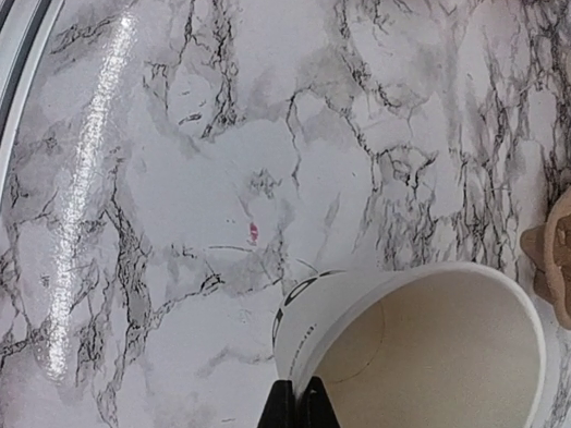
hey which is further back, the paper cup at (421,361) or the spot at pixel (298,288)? I'd go with the spot at pixel (298,288).
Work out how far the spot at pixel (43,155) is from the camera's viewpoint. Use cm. 17.5 cm.
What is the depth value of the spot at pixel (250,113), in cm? The spot at pixel (250,113) sits about 20.2 cm away.
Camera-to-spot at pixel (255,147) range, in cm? Looks like 20.3 cm.
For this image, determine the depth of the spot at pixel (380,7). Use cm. Somewhere near 22.3 cm.
